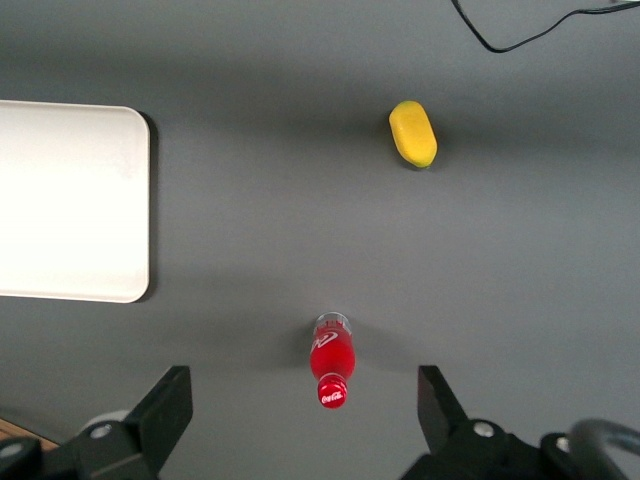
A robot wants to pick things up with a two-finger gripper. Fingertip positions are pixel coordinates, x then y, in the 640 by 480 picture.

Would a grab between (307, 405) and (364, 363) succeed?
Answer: Yes

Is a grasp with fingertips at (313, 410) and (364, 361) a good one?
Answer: Yes

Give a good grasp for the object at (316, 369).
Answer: [[308, 372], [356, 371]]

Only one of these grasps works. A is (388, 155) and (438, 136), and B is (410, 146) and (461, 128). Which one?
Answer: A

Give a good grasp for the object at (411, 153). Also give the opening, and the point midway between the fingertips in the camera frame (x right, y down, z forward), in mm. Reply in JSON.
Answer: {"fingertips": [[380, 151], [438, 119]], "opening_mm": 85, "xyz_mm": [110, -136, 498]}

